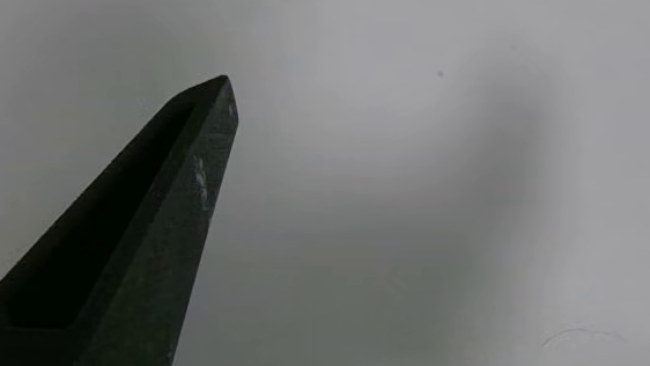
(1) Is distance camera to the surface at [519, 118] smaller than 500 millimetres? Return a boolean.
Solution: True
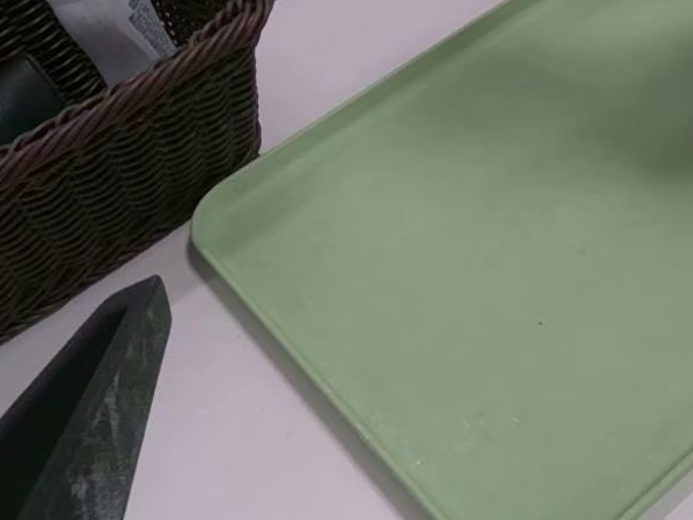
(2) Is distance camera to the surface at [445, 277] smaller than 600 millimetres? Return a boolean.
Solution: True
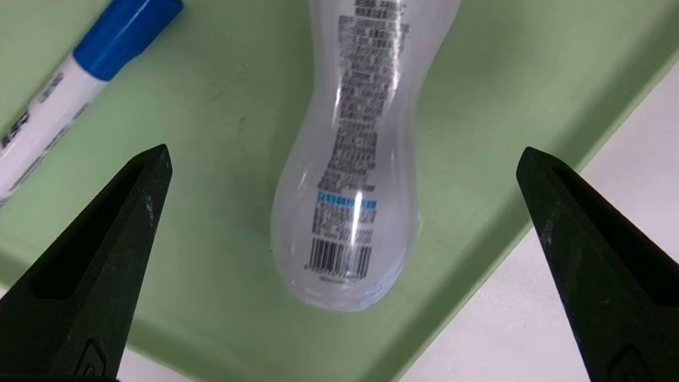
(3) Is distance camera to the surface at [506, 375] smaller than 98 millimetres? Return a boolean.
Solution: False
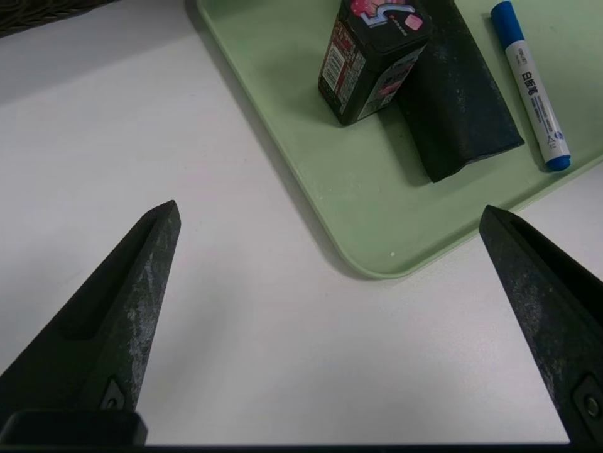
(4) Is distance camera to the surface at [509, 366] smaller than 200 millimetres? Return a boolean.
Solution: False
